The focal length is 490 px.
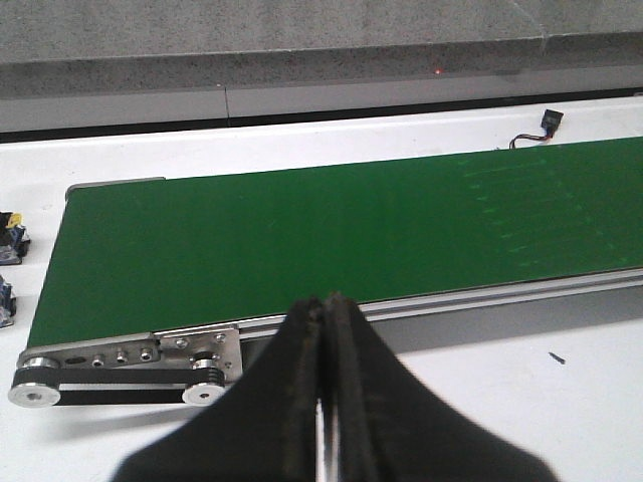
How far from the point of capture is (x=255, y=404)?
70 millimetres

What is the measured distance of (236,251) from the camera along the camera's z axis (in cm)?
36.1

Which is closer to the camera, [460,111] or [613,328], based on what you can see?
[613,328]

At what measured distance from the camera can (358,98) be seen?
604mm

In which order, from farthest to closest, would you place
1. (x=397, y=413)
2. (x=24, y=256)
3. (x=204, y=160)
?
1. (x=204, y=160)
2. (x=24, y=256)
3. (x=397, y=413)

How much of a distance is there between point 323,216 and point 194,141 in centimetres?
24.9

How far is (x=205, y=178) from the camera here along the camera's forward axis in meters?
0.418

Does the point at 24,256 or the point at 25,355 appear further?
the point at 24,256

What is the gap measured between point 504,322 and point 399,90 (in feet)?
1.045

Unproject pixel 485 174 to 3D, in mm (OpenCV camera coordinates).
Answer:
(142, -39, 429)

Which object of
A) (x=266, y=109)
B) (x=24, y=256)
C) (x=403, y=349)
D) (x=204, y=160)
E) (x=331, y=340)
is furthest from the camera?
(x=266, y=109)

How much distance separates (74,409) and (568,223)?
1.271 ft

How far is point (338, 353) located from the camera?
91 millimetres

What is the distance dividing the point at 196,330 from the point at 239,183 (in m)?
0.143

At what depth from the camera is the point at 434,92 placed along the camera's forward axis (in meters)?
0.617

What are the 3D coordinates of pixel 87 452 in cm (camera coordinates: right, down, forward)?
(-15.3, 15.2, 32.3)

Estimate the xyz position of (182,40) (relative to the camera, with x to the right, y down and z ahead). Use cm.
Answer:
(-15.2, -19.3, 53.8)

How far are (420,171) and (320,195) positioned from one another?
0.305 feet

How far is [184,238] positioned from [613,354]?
34.1cm

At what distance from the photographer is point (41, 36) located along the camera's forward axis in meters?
0.533

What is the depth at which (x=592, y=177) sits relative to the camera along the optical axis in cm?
42.9

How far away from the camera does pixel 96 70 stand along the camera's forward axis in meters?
0.513

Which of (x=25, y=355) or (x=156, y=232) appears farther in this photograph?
(x=156, y=232)
